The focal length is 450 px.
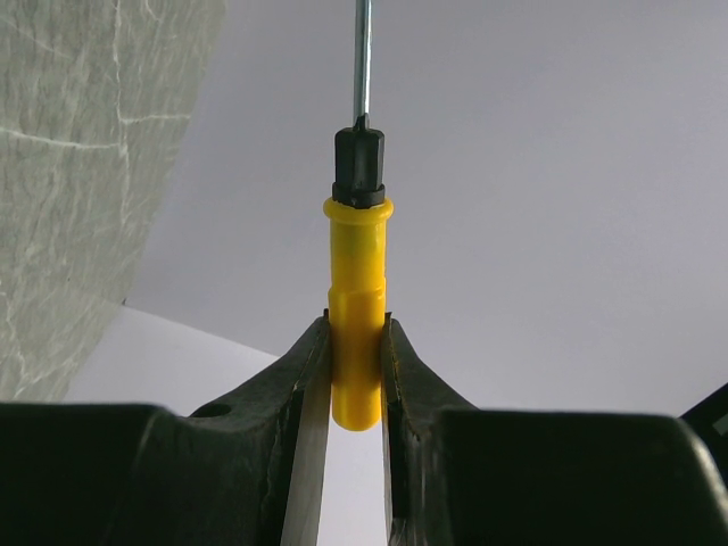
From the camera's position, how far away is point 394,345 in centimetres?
11.4

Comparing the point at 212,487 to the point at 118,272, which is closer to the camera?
the point at 212,487

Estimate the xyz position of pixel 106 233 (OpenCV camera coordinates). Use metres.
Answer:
(-0.259, -0.036, 0.431)

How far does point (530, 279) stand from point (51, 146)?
0.71m

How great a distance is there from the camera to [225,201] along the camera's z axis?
0.71 meters

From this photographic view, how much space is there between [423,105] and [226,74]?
0.916 feet

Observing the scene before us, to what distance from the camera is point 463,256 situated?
758mm

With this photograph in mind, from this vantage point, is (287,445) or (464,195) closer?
(287,445)

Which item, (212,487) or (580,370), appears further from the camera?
(580,370)

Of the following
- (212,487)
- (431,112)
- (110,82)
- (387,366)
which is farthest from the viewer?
(431,112)

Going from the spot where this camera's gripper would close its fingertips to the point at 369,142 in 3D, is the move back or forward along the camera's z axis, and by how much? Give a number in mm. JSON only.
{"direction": "back", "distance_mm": 39}

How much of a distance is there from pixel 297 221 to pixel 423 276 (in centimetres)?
23.5

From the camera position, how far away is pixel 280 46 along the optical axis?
606 millimetres

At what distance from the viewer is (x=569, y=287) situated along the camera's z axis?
0.79 m

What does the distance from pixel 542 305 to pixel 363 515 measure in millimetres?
464

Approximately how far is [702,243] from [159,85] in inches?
32.52

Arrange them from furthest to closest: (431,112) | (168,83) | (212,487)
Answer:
(431,112)
(168,83)
(212,487)

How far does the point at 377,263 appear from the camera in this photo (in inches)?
4.89

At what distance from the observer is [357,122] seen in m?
0.11

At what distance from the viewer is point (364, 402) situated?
0.14 metres

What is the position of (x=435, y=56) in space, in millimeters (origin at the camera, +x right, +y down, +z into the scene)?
(85, -294, 613)

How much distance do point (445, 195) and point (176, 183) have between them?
16.47 inches

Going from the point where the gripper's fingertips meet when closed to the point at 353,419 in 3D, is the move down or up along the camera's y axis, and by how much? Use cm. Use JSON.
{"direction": "down", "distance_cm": 2.7}

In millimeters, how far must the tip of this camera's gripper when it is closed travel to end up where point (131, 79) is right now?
281

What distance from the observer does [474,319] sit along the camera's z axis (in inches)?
32.36

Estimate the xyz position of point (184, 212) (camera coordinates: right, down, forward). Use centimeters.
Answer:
(-30.1, -9.3, 71.4)

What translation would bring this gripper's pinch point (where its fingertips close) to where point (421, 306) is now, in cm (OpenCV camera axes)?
(9.3, 4.7, 66.1)
